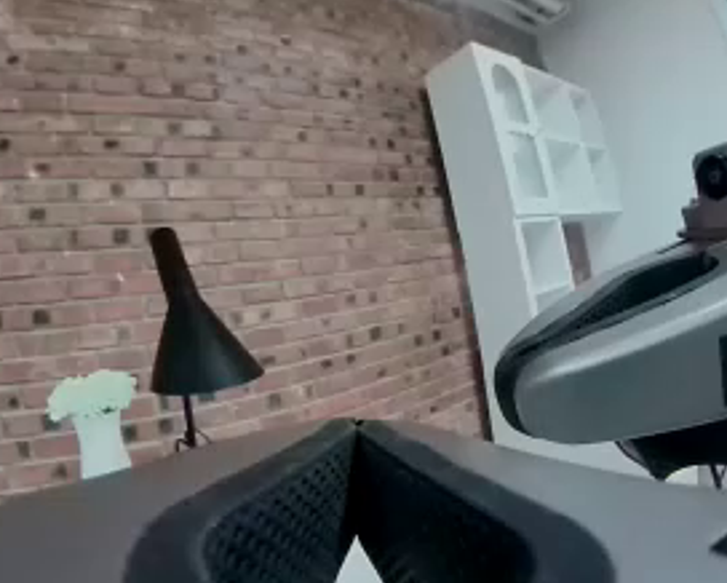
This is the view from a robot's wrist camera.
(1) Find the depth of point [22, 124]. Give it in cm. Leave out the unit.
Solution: 75.8
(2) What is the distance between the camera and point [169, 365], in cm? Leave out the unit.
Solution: 46.1
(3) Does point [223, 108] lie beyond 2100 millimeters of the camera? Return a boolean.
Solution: false
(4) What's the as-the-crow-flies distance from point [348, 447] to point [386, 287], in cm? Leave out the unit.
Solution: 124.5
